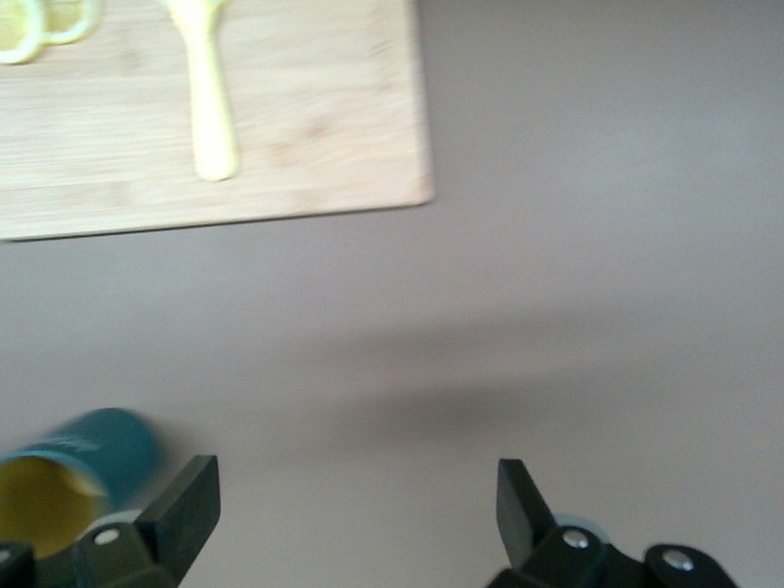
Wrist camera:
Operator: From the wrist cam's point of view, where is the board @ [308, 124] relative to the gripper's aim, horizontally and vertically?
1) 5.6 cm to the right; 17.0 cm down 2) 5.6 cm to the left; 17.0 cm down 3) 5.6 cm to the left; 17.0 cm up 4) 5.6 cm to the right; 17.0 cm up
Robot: 3) 5.6 cm to the left; 17.0 cm up
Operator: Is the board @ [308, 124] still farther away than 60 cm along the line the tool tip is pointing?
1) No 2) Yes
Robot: 1) No
